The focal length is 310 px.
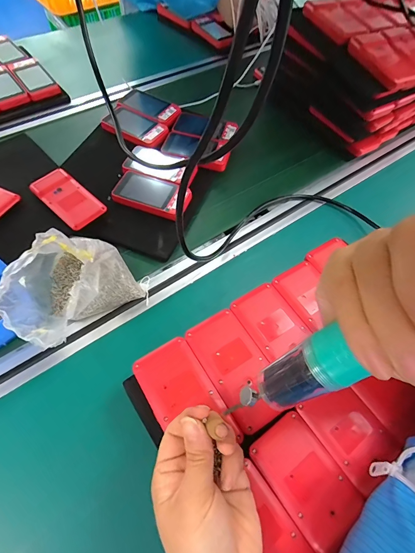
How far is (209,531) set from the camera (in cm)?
19.3

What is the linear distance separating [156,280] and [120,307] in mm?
65

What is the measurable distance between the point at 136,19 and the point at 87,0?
2.497ft

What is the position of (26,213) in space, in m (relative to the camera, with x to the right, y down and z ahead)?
(-0.282, -0.099, 0.478)

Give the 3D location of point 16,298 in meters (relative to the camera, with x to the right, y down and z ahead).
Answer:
(-0.211, 0.025, 0.339)

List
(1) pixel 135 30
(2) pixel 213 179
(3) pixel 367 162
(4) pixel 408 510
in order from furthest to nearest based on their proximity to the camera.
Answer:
(1) pixel 135 30 → (3) pixel 367 162 → (2) pixel 213 179 → (4) pixel 408 510

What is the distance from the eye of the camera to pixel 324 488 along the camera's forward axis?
0.272 m

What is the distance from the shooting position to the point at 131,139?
0.566 meters

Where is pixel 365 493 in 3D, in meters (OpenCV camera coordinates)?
(0.141, 0.193, 0.273)

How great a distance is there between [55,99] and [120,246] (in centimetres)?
40.5

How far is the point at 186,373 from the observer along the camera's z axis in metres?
0.314

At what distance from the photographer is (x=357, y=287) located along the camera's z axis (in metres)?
0.128

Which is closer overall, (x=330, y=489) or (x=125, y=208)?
(x=330, y=489)

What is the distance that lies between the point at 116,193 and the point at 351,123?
457 millimetres

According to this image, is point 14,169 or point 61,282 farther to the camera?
point 14,169

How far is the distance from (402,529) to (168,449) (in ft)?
0.544

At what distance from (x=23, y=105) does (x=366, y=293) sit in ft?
2.437

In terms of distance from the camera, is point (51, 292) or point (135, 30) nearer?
point (51, 292)

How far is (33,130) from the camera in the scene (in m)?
0.585

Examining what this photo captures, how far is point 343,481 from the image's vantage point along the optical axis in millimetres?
276

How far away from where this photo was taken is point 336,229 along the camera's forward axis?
537mm

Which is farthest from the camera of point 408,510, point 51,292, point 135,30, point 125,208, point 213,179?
point 135,30

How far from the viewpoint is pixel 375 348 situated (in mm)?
123
